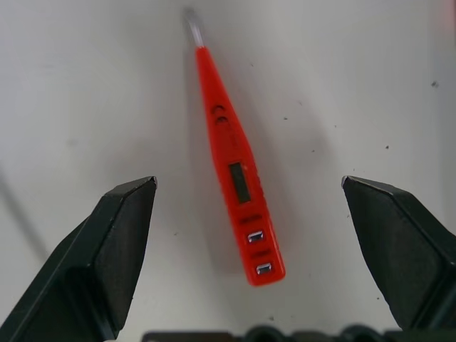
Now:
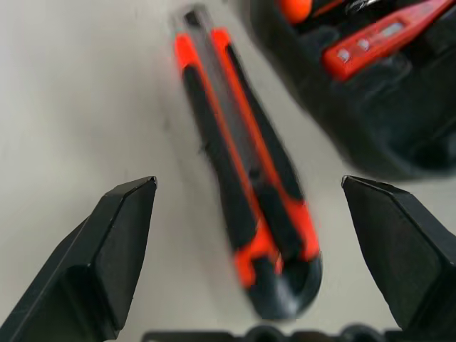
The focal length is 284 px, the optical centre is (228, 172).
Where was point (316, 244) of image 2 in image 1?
out of view
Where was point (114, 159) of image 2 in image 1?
[391, 108]
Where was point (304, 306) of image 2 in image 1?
out of view
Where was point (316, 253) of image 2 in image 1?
out of view
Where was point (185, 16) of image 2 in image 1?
out of view
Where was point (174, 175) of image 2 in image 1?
[446, 130]
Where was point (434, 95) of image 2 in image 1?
out of view
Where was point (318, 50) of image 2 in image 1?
out of view
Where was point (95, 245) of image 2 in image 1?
on the gripper
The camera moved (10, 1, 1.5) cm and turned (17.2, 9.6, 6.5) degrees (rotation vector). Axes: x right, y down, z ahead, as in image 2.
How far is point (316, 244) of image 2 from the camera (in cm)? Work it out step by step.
Match in image 1: out of view, so can't triangulate
Depth by eye ≈ 12.3 cm
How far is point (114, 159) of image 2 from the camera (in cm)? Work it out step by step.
Match in image 1: (391, 108)
Lens distortion: small
Without the rotation = (391, 108) rotated by (-17.2, -9.6, -6.5) degrees = (326, 182)
Parallax in x = 326 - 114 = 212 px
Pixels from centre = 326 - 228 = 98 px
Depth = (focal length * move right - pixels from centre * move ahead) / parallax = (284 * 10 - 98 * 1.5) / 212 = (2840 - 147) / 212 = 2693 / 212 = 12.7 cm
